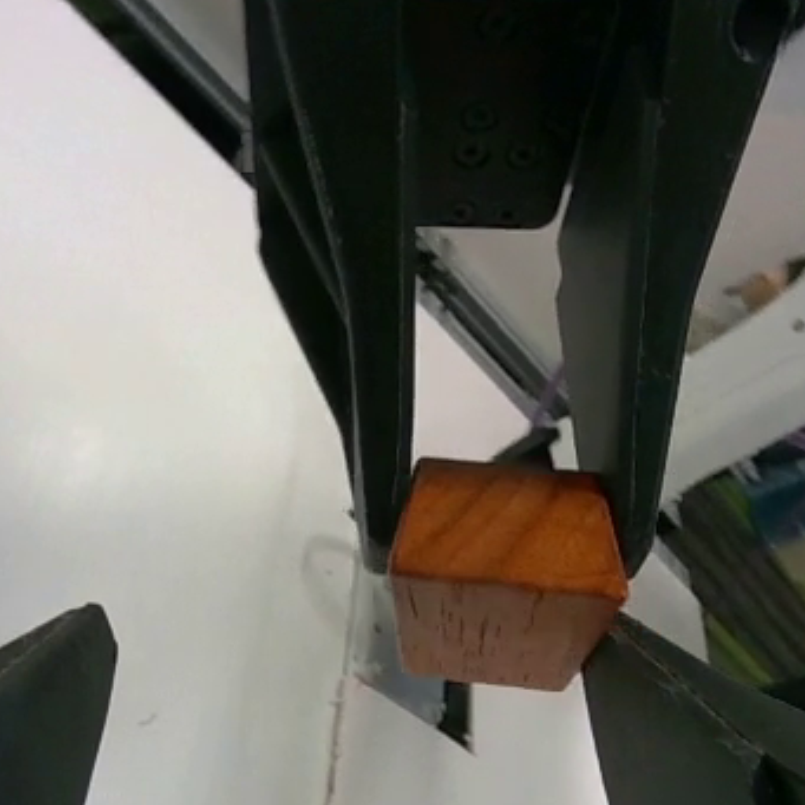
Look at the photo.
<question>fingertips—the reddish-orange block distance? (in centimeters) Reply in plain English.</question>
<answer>Approximately 4.1 cm.</answer>
